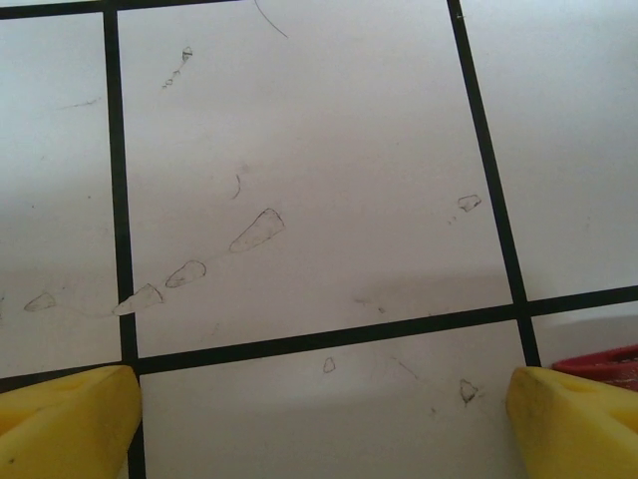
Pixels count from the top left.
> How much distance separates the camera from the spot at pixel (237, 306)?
~3.9 inches
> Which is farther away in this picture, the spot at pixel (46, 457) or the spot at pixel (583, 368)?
The spot at pixel (583, 368)
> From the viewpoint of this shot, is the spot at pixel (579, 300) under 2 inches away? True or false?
False
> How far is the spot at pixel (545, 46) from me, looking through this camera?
~4.6 inches
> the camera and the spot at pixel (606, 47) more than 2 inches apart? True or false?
True
